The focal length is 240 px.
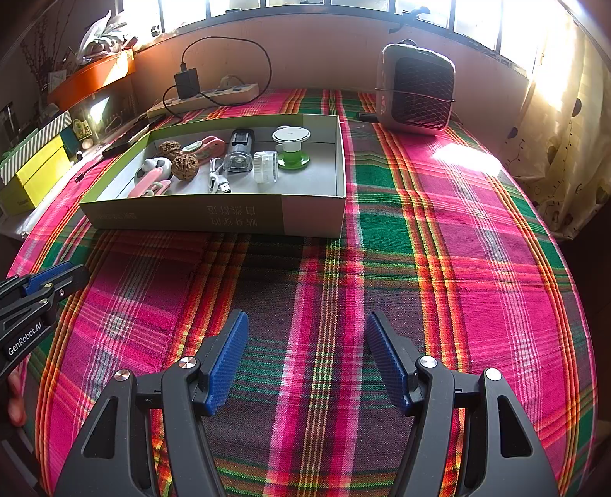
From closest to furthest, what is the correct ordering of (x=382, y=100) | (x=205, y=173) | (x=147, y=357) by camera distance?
(x=147, y=357) → (x=205, y=173) → (x=382, y=100)

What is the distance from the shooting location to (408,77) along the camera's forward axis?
0.223 meters

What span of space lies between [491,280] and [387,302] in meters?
0.091

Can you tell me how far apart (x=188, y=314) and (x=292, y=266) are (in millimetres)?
70

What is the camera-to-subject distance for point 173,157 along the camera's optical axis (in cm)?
22.1

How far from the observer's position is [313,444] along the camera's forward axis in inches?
3.21

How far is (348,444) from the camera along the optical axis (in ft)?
0.266

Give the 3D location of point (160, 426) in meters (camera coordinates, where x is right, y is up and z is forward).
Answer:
(-0.076, -0.092, 0.080)

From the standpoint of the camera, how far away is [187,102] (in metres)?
0.378

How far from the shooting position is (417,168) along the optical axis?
0.738ft

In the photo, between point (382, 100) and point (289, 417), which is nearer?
point (289, 417)

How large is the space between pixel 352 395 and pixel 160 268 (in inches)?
5.71

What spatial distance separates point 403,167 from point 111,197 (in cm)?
31.3

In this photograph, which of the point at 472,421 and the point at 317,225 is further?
the point at 317,225

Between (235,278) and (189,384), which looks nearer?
(189,384)

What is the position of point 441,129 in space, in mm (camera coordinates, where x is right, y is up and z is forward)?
(196, 174, 274)

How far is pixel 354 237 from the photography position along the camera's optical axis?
0.526 ft

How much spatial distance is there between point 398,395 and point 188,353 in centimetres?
10.5

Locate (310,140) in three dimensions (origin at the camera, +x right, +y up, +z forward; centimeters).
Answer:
(0.6, 11.9, 24.5)

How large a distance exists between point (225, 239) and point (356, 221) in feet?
0.310

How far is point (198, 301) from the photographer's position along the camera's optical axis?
130mm

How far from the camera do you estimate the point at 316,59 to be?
1.319ft

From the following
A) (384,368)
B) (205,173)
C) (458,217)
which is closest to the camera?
(384,368)
